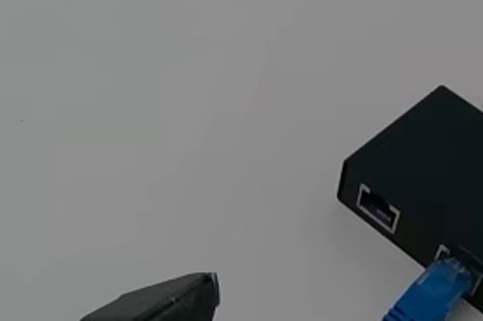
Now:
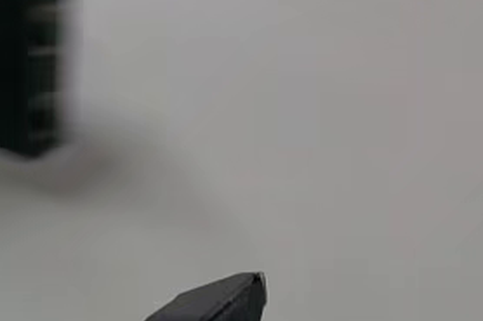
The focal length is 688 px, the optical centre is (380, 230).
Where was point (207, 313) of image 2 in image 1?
on the gripper
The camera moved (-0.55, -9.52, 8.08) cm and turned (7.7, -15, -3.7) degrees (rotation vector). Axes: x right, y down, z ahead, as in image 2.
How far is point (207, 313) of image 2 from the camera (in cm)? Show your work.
Same point in image 1: it moves with the camera, so can't triangulate
Estimated depth ≈ 8.0 cm
